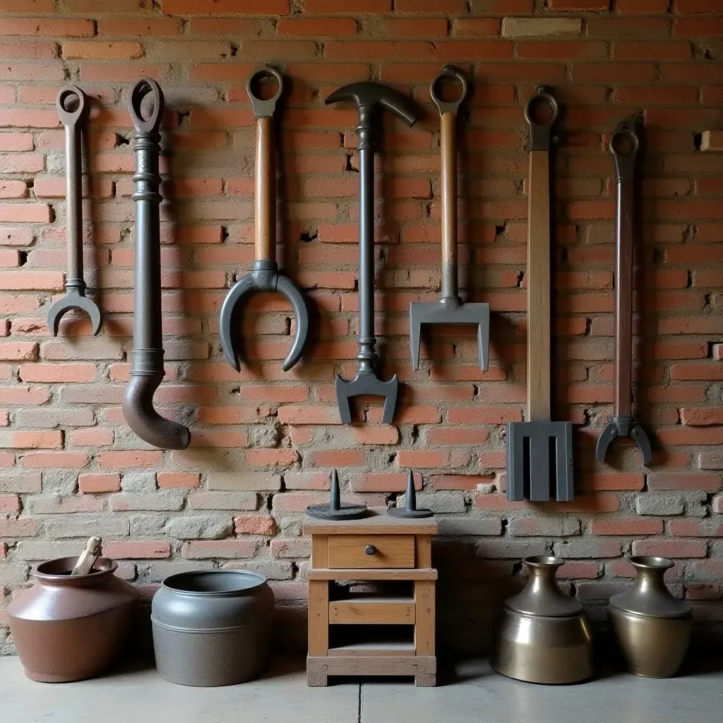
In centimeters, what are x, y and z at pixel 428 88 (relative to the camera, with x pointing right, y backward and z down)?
(21, -225, -85)

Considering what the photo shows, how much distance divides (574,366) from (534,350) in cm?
15

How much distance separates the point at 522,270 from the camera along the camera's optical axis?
2.27 m

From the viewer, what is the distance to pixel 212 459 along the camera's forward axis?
2.26 meters

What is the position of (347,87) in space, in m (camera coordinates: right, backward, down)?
(-0.04, -2.20, -0.84)

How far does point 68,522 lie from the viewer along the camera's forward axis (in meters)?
2.25

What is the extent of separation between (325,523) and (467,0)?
1654 millimetres

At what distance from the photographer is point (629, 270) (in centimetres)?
221

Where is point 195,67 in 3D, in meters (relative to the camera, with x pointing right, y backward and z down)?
(-0.52, -2.26, -0.92)

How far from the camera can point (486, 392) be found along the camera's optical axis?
2.26m

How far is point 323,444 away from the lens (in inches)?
89.2

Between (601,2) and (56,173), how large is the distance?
1784 mm

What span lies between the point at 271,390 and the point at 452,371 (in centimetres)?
57

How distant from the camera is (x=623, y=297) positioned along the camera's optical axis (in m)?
2.20

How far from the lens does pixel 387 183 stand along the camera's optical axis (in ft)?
7.45

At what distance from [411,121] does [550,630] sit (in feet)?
5.05

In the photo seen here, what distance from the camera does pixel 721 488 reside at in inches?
89.0

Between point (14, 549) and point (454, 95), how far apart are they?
6.48 ft
